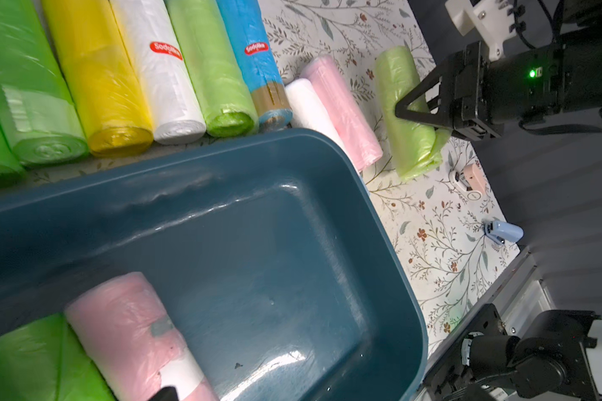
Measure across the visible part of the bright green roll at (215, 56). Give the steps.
True size ≈ 4.6 cm
Opposite edges: (186, 66), (232, 51)
Size in pixels = √((232 − 186)² + (66 − 51)²) = 48 px
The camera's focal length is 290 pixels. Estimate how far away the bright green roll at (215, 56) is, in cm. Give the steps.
Depth = focal length × true size / size in pixels = 290 × 4.6 / 48 = 27.8 cm
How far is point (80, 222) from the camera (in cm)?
19.0
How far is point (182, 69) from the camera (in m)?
0.250
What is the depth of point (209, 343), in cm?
24.2
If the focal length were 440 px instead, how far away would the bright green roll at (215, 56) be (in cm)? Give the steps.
Depth = focal length × true size / size in pixels = 440 × 4.6 / 48 = 42.2 cm
